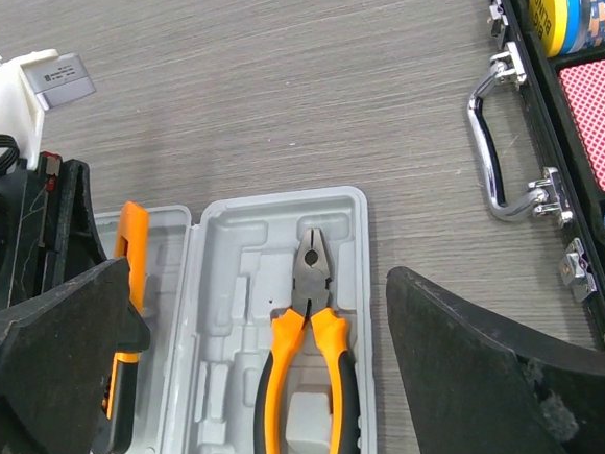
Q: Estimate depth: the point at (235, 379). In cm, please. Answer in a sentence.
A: That's 28.7 cm.
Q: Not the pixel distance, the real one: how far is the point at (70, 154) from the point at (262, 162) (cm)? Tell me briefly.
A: Close to 21.3 cm.
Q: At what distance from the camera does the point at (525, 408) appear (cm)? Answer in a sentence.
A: It's 7.5 cm away.
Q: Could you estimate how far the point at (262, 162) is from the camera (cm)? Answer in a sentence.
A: The point at (262, 162) sits about 36.2 cm away.
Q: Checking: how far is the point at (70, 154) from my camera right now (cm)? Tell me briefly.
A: 43.3 cm from the camera.
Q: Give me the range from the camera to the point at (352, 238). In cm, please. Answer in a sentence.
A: The depth is 30.5 cm.
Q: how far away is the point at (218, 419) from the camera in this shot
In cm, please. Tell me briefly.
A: 27.4 cm, roughly.
